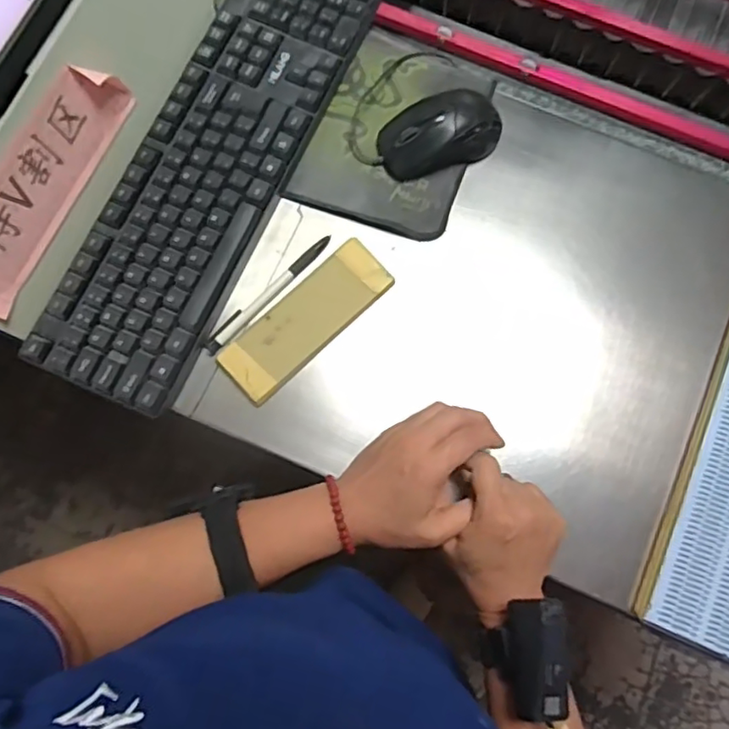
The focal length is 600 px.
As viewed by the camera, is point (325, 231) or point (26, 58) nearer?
point (26, 58)

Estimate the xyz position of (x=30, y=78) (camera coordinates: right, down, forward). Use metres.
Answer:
(-0.234, -0.201, 0.423)

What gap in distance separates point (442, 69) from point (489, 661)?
1.617ft

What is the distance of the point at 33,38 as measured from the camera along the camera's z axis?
1.369ft

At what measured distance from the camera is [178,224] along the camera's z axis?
1.626ft

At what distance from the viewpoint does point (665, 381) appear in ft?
1.625

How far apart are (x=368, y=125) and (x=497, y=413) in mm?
278

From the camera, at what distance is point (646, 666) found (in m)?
1.300

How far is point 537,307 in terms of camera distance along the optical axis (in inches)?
20.37

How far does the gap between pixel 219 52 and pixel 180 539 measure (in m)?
0.412

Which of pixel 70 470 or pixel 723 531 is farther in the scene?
pixel 70 470

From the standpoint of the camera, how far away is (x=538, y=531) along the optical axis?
0.417 m

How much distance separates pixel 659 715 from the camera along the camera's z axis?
4.221 ft

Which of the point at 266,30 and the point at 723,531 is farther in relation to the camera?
the point at 266,30

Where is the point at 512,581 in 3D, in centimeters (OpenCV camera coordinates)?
(10.4, 15.2, 42.3)

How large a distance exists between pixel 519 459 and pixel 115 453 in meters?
1.165

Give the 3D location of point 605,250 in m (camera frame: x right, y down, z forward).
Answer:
(0.210, -0.099, 0.525)

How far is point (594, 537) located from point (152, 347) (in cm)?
37.8

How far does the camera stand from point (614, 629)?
51.26 inches

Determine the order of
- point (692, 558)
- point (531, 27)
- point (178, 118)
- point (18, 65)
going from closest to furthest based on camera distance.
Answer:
point (18, 65)
point (692, 558)
point (178, 118)
point (531, 27)

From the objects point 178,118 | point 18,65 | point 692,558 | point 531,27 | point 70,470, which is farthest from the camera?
point 70,470

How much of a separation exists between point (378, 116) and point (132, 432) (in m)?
1.109

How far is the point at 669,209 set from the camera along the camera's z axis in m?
0.530
